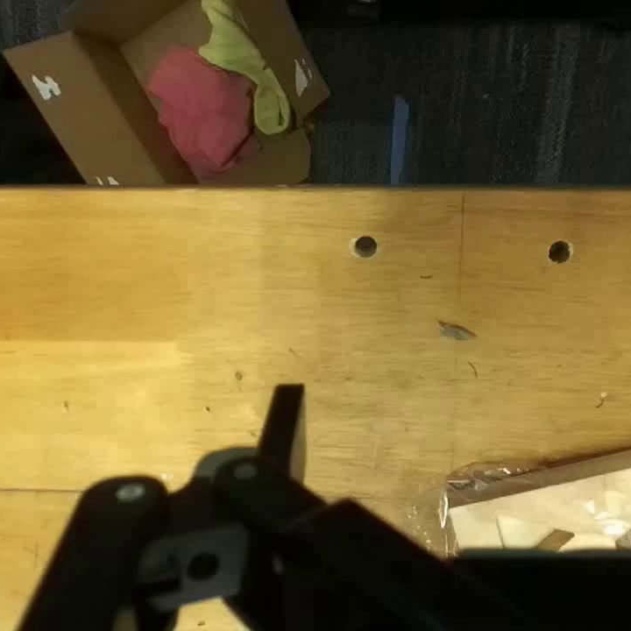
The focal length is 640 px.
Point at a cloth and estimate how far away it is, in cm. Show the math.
Pixel: (202, 93)
Endpoints: (173, 48), (241, 159)
Size in the image = sqrt((241 - 173)^2 + (159 - 48)^2) = 130 px
True size ≈ 20.1 cm
Distance from the camera = focal length * true size / size in the image = 640 * 20.1 / 130 = 99.0 cm
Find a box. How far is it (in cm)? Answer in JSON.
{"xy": [81, 68], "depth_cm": 89.4}
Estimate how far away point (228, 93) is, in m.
1.037
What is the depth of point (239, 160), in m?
1.067
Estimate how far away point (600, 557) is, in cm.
9.6
